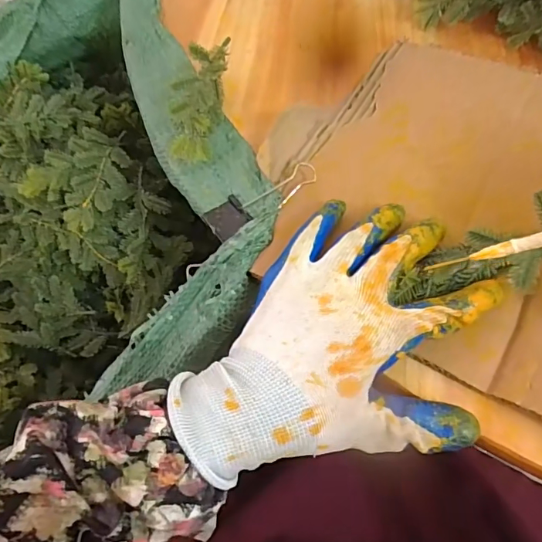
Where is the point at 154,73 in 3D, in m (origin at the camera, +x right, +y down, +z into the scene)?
(-0.102, -0.172, 0.406)

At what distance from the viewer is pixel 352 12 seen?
1.423ft

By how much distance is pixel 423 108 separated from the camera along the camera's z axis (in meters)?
0.361

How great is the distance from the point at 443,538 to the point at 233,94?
44.6 centimetres

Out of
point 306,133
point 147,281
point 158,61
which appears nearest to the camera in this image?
point 306,133

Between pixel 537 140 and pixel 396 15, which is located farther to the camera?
pixel 396 15

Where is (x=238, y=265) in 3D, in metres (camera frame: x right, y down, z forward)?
(-0.022, -0.004, 0.313)

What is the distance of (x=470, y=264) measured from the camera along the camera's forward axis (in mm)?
284

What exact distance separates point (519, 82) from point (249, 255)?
0.251 metres

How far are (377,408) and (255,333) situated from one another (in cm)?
7.8

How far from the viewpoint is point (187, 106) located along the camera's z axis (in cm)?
35.1

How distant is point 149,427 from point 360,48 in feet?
1.171

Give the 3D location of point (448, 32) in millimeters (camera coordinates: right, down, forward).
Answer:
(159, -214, 416)

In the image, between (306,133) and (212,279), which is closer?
(212,279)

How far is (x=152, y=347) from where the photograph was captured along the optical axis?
325 millimetres

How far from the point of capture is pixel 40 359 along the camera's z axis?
534 millimetres

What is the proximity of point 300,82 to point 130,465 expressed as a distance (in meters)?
0.319

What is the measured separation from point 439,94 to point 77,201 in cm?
34.9

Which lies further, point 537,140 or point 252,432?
point 537,140

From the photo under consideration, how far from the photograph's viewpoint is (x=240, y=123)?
0.377 m

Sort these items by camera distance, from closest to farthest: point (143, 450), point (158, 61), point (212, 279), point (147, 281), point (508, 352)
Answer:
point (143, 450) < point (508, 352) < point (212, 279) < point (158, 61) < point (147, 281)

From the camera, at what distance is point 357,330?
246mm

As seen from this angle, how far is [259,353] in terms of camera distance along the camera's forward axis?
10.03 inches
